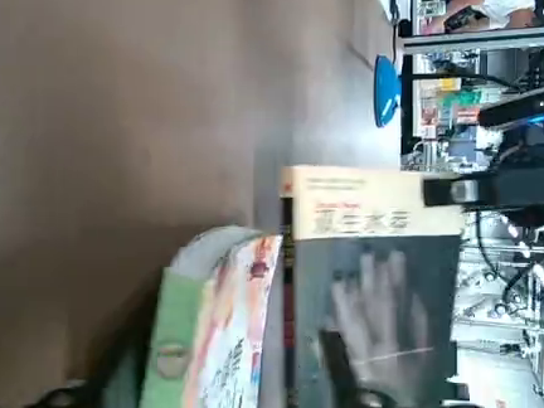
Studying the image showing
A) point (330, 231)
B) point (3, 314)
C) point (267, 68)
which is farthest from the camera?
point (267, 68)

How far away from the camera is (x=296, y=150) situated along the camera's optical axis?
0.435 metres

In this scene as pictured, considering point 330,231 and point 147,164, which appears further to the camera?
point 330,231

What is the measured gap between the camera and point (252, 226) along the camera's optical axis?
342 millimetres

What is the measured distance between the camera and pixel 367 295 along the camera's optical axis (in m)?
0.316

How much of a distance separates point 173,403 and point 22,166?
0.089 m

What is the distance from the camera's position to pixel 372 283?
31.7 centimetres

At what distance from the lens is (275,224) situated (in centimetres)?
38.9

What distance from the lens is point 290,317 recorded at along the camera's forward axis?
0.297 meters

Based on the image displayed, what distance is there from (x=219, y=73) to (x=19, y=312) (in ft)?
0.592

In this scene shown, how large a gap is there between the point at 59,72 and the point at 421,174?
0.239 meters

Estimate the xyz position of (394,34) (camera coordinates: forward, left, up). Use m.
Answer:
(1.165, -0.294, 0.406)

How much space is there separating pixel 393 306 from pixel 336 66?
1.147 ft

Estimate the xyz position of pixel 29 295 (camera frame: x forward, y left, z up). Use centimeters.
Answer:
(15.7, 7.9, -3.0)

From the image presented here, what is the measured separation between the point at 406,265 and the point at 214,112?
159mm

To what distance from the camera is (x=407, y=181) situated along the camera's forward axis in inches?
12.66

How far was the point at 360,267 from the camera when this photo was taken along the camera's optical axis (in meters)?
0.312

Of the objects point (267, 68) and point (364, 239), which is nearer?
point (364, 239)

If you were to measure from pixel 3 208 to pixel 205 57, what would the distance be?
15.4 cm

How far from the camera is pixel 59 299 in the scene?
170 mm

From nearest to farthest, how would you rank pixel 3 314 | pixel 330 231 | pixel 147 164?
1. pixel 3 314
2. pixel 147 164
3. pixel 330 231

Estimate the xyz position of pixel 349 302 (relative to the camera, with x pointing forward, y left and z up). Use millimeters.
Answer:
(311, -49, -62)

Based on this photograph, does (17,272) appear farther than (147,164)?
No
